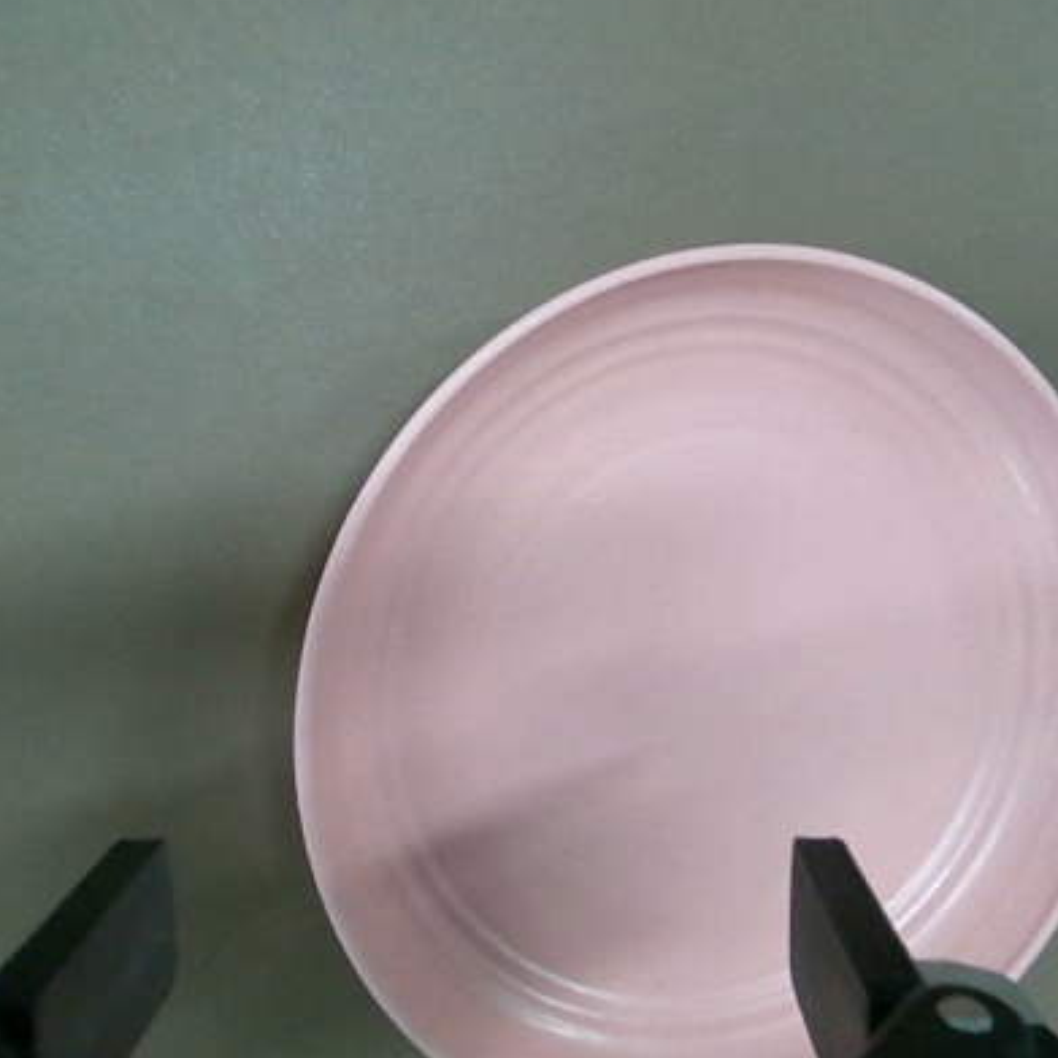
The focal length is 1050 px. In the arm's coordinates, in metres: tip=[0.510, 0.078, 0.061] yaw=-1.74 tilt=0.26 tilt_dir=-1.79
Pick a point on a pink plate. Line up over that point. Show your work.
Pink plate: at (737, 564)
Going straight down, the gripper lands at: (427, 734)
Offset right in the image ≈ 0.074 m
Offset up in the image ≈ 0.031 m
Image right, in the arm's axes = (cos(yaw), sin(yaw)) = (cos(-1.74), sin(-1.74)) = (-0.168, -0.986)
Image up, in the arm's axes = (-sin(yaw), cos(yaw)) = (0.986, -0.168)
Move = offset right × image right + offset up × image up = 0.074 × (-0.168, -0.986) + 0.031 × (0.986, -0.168) = (0.018, -0.078) m
Target = tip + move = (0.510, 0.078) + (0.018, -0.078) = (0.528, 0.000) m
Distance to move = √(0.018² + (-0.078)²) = 0.080 m
Lined up before moving (within 0.02 m)? 0.080 ≥ 0.02, so no
